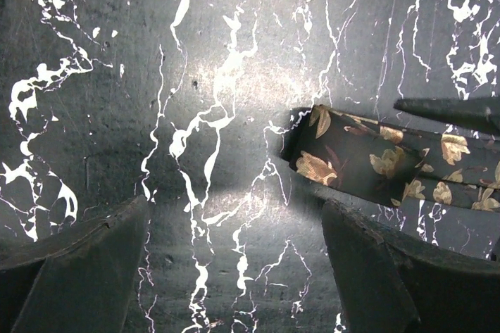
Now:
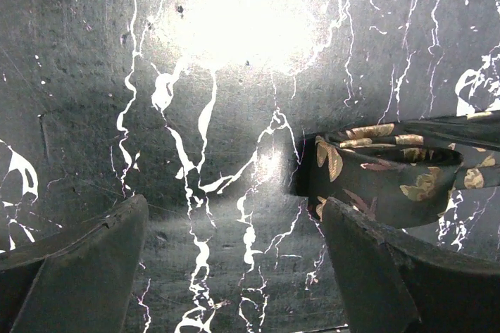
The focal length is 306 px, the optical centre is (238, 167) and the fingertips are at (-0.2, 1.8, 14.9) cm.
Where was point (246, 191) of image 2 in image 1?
[240, 225]
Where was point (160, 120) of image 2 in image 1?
[174, 165]
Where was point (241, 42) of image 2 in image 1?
[240, 109]
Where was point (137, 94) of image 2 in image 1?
[158, 144]
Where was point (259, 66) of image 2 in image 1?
[254, 126]
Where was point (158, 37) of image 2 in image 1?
[177, 103]
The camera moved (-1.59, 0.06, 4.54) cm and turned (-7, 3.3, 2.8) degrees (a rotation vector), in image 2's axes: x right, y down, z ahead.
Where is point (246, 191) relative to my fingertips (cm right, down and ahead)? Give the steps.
In image 1: (240, 225)
Lens distortion: small
With the camera's turn undone = (240, 225) rotated by (7, -3.3, -2.8) degrees = (224, 187)
Disparity in x = 224 − 246 = -22 px
Pixels from centre = 224 − 238 = -14 px
Depth = (focal length × move right − pixels from centre × move ahead) ÷ disparity = (306 × (-1.59) − (-14) × 4.54) ÷ (-22) = (-486.54 − (-63.56)) ÷ (-22) = -422.98 ÷ (-22) = 19.2 cm
Right of the camera = (x − centre x) × depth ÷ focal length = (246 − 238) × 19.2 ÷ 306 = 0.5 cm
Down from the camera = (y − centre y) × depth ÷ focal length = (191 − 167) × 19.2 ÷ 306 = 1.5 cm
Offset = (right, down, depth) − fingertips = (0.5, 1.5, 19.2) − (-0.2, 1.8, 14.9) = (0.7, -0.3, 4.3) cm
Between the fingers? no
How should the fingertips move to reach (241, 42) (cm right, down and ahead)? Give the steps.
In image 1: (240, 109)
Lens distortion: small
With the camera's turn undone = (240, 109) rotated by (7, -3.3, -2.8) degrees = (218, 69)
Disparity in y = 69 − 42 = 27 px
Pixels from centre = 69 − 167 = -98 px
Depth = (focal length × move down − pixels from centre × move ahead) ÷ disparity = (306 × 0.06 − (-98) × 4.54) ÷ 27 = (18.36 − (-444.92)) ÷ 27 = 463.28 ÷ 27 = 17.2 cm
Right of the camera = (x − centre x) × depth ÷ focal length = (241 − 238) × 17.2 ÷ 306 = 0.2 cm
Down from the camera = (y − centre y) × depth ÷ focal length = (42 − 167) × 17.2 ÷ 306 = -7.0 cm
Offset = (right, down, depth) − fingertips = (0.2, -7.0, 17.2) − (-0.2, 1.8, 14.9) = (0.4, -8.8, 2.3) cm
Between the fingers? no
